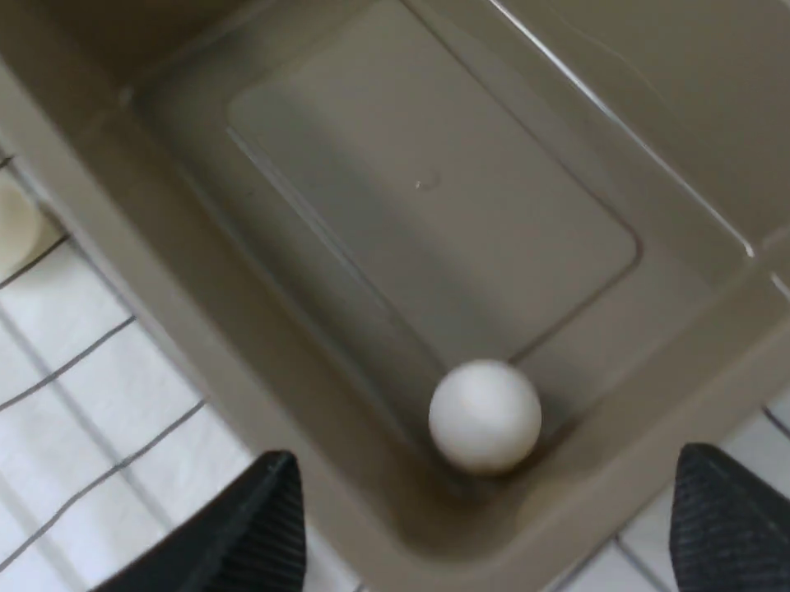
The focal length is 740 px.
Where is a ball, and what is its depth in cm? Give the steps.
Position in the image: (485, 413)
Endpoints: (485, 360), (485, 474)
Apparent span = 474 - 360 = 114 px
Real span: about 3.9 cm
Distance from the camera = focal length * real span / apparent span = 740 * 3.9 / 114 = 25.3 cm
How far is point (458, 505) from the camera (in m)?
0.276
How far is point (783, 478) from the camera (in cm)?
29.0
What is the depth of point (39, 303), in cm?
30.3
